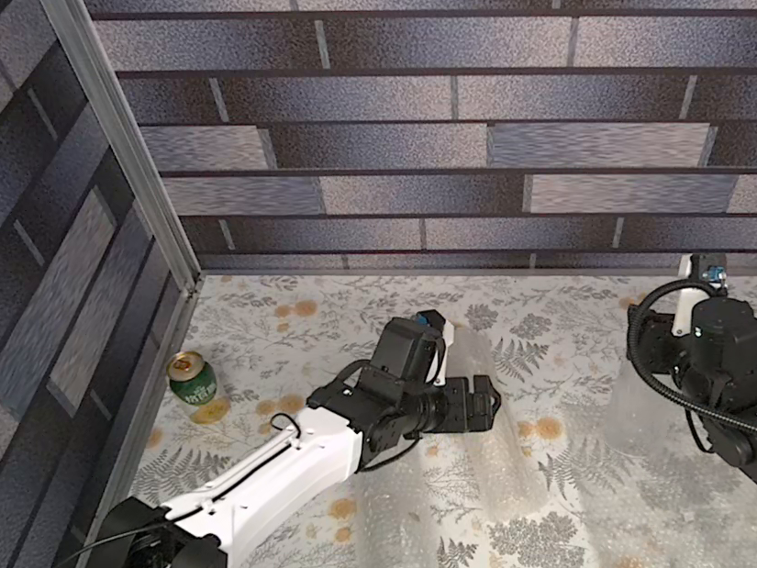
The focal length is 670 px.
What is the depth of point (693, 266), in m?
0.722
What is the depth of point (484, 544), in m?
0.908
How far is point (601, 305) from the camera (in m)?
1.191
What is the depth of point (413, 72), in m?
0.984
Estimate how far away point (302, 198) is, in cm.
115.2
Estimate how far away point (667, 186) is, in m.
1.140
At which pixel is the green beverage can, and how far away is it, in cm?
(194, 380), 95.4 cm
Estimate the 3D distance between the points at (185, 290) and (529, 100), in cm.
73.5
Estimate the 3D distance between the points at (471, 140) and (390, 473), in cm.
53.9
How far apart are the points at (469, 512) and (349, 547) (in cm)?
17.1
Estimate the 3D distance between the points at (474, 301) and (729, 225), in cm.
48.0
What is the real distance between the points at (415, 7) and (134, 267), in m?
0.613
